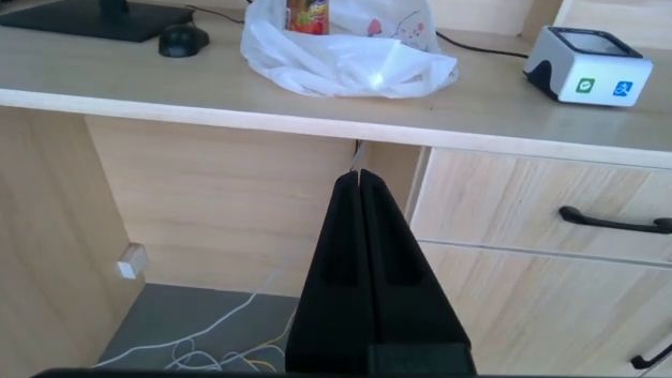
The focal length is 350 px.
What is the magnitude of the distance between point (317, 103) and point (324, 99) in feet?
0.04

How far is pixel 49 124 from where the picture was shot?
2.475 ft

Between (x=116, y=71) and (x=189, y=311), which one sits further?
(x=189, y=311)

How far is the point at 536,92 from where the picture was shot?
437mm

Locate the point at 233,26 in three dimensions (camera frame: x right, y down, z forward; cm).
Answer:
(-17.8, -27.9, 59.5)

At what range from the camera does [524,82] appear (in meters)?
0.46

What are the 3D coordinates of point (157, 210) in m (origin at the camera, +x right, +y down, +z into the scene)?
(-0.530, 0.064, 1.010)

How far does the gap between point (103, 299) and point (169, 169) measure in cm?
44.4

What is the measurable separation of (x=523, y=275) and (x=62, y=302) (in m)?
1.02

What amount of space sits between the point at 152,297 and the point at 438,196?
3.750 ft

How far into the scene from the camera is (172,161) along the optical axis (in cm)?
90.0

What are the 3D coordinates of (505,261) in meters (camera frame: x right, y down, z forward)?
(0.216, 0.094, 0.442)

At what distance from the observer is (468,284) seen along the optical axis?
46.9 cm

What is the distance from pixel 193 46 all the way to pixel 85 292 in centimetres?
81.7

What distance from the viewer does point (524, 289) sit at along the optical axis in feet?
1.55

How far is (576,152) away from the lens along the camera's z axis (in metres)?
0.34

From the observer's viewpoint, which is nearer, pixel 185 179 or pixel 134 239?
pixel 185 179

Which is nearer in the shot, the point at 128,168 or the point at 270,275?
the point at 128,168

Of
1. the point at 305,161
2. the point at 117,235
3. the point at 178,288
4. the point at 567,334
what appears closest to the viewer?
the point at 567,334

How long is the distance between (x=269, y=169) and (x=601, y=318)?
730 mm

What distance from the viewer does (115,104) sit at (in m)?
0.35

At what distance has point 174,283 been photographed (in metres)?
1.23

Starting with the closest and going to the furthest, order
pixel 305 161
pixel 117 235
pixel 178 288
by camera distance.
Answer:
pixel 305 161
pixel 117 235
pixel 178 288
